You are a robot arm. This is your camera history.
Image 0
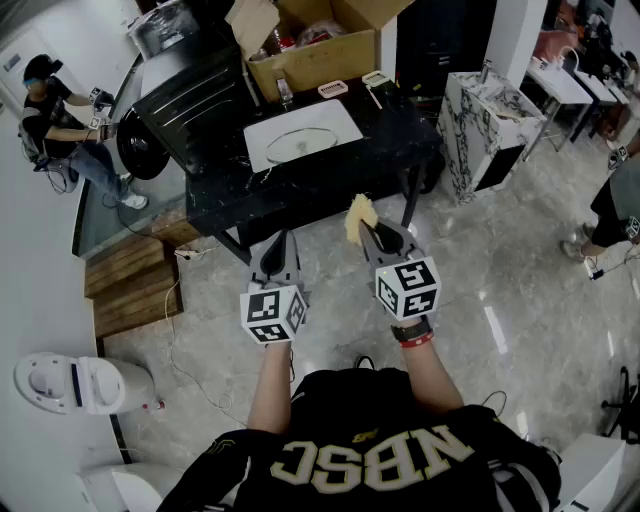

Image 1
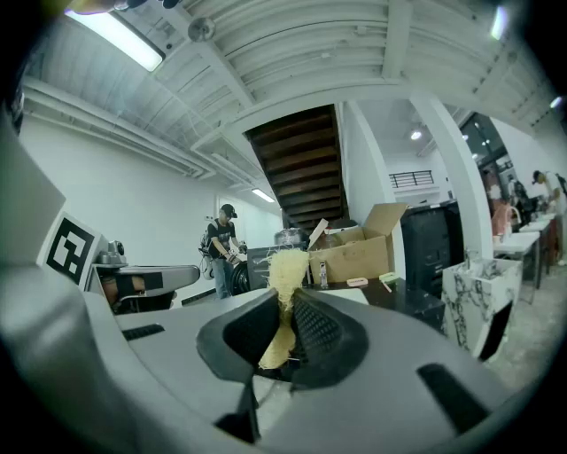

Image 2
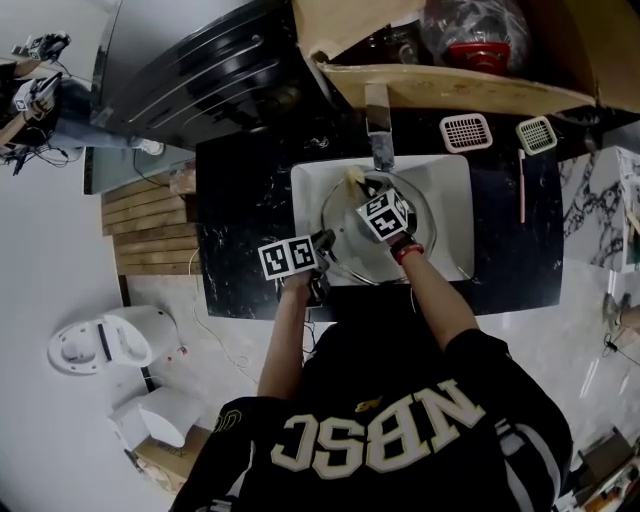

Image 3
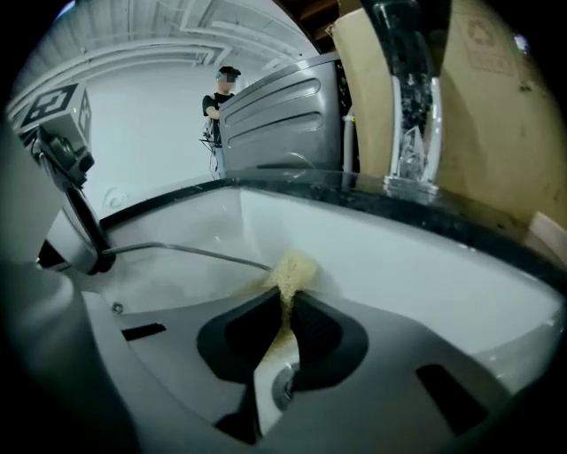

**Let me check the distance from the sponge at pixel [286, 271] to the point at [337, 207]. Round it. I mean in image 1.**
2.8 m

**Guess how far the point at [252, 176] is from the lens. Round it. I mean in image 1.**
3.0 m

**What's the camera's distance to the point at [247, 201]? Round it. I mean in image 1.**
3.8 m

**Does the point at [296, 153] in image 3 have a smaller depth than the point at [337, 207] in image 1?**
yes

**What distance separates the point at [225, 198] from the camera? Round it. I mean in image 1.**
3.0 m

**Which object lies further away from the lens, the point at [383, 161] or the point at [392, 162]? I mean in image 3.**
the point at [383, 161]

